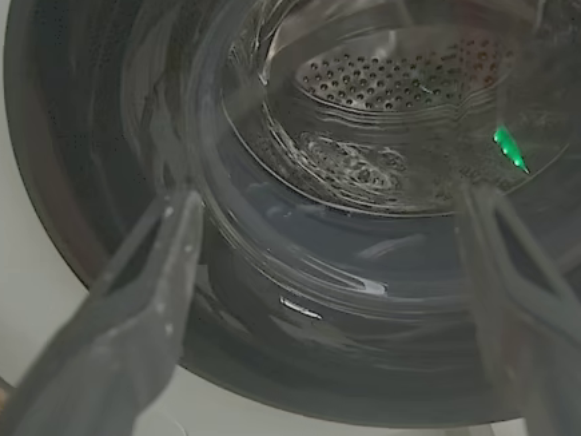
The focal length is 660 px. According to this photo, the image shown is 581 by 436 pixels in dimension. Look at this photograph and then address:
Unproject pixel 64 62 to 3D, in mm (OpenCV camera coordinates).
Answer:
(-132, -92, 394)

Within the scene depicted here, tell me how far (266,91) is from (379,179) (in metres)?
0.119

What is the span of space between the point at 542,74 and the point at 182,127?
0.248 metres

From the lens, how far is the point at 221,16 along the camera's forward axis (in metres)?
0.394

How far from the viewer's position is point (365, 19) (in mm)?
433

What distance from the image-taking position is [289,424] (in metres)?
0.662

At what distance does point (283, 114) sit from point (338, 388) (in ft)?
0.745

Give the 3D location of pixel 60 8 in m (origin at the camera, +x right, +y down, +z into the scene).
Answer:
(-0.127, -0.117, 0.370)

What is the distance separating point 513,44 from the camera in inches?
16.93

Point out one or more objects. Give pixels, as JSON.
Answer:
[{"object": "door glass", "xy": [426, 64]}]

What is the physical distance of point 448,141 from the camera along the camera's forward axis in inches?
19.47

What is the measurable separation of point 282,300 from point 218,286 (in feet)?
0.168

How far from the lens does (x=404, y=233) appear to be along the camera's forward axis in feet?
1.782

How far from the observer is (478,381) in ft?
1.720

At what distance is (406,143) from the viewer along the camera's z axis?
0.501 meters
